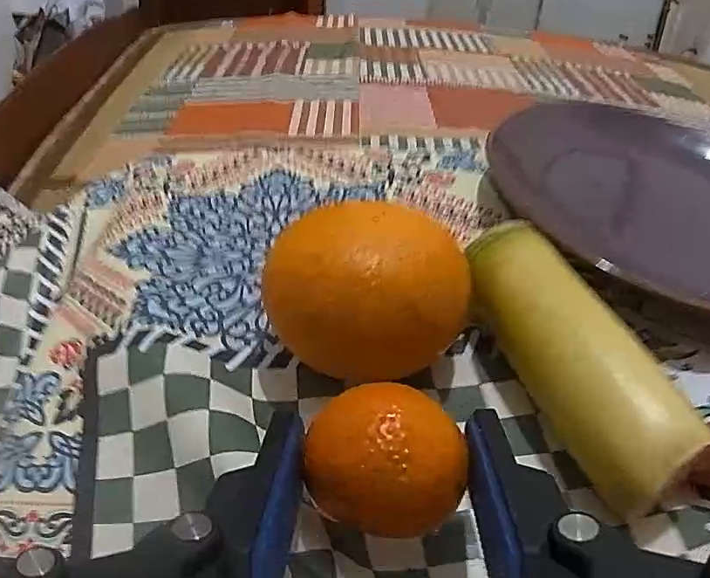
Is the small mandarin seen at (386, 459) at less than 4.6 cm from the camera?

No

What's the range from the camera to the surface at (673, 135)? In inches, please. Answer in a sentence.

The estimated depth of the surface at (673, 135) from the camera is 11.2 in.

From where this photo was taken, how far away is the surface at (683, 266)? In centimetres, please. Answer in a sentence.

The distance between the lens and the surface at (683, 266) is 20.7 cm.

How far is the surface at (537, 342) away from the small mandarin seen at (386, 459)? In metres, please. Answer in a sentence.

Measured in 3D, the distance from the surface at (537, 342) to the small mandarin seen at (386, 459) is 0.073 m.

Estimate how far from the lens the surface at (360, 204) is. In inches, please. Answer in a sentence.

Along the camera's viewing axis, the surface at (360, 204) is 6.5 in out.

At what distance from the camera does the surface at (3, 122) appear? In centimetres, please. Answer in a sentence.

The surface at (3, 122) is at a depth of 56.6 cm.

